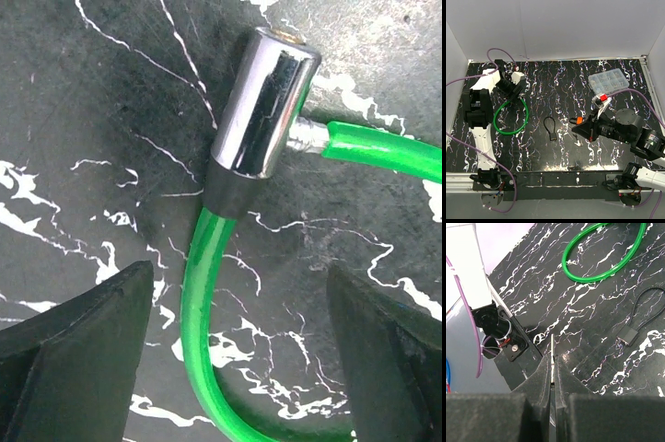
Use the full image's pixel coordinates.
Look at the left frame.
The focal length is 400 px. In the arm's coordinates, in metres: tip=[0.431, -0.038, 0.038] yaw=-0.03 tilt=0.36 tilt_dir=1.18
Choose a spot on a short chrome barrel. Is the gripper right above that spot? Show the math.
Short chrome barrel: pixel (266, 101)
Spot straight below the gripper: (233, 248)
Error right in the image ≈ 0.008 m
Error up in the image ≈ 0.064 m
Image right, in the arm's axes = (cos(yaw), sin(yaw)) = (cos(-0.03), sin(-0.03)) = (1.000, -0.030)
Image up, in the arm's axes = (-sin(yaw), cos(yaw)) = (0.030, 1.000)
Move = error right * image right + error up * image up = 0.008 * (1.000, -0.030) + 0.064 * (0.030, 1.000) = (0.010, 0.064) m
Goal = tip + move = (0.431, -0.038) + (0.010, 0.064) = (0.441, 0.026) m
Distance to move = sqrt(0.010^2 + 0.064^2) = 0.065 m
Lined up (within 0.02 m)? 0.065 >= 0.02, so no
